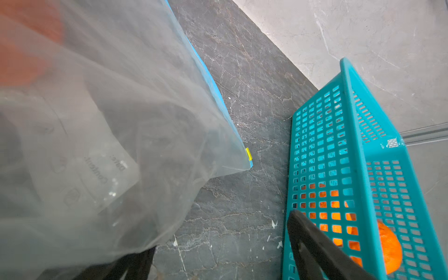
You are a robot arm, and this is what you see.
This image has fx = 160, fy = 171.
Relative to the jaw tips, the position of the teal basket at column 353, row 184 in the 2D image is higher.
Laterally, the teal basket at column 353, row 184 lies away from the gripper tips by 12.3 cm to the right.
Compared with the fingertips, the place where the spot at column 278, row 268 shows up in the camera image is lower.
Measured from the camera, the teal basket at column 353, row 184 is 14.9 cm away.
